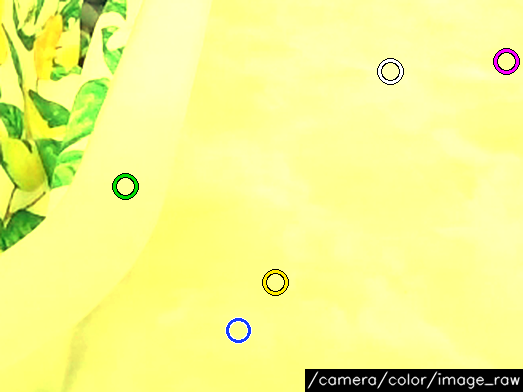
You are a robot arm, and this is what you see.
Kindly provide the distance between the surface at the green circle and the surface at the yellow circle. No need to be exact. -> 11 cm
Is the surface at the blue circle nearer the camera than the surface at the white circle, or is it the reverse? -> The surface at the blue circle
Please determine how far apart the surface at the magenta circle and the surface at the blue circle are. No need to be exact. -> 20 cm
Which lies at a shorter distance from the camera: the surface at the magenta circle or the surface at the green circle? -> The surface at the green circle
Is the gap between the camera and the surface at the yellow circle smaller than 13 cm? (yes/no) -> No
